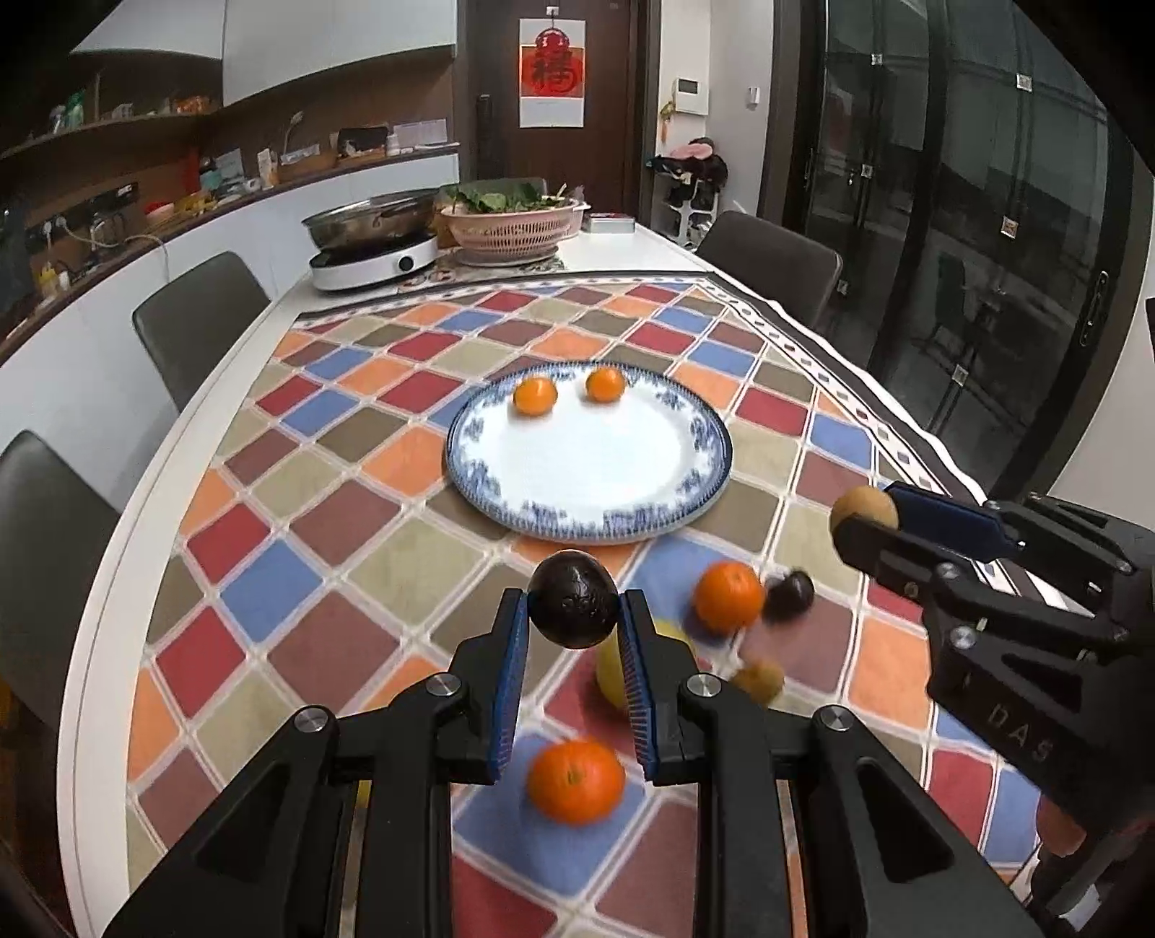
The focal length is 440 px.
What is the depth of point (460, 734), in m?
0.067
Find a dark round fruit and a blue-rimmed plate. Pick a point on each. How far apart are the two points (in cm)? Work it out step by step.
Dark round fruit: pixel (573, 599), depth ≈ 11.0 cm
Blue-rimmed plate: pixel (670, 505), depth ≈ 28.4 cm
Offset across the image ≈ 6.6 cm
Depth offset = 28.4 - 11.0 = 17.4 cm
Straight-line distance = √(offset across the image² + depth offset²) = √(6.6² + 17.4²) = 18.6 cm
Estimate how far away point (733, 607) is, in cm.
21.3
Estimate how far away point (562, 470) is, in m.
0.319
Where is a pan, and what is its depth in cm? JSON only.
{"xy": [373, 221], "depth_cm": 56.4}
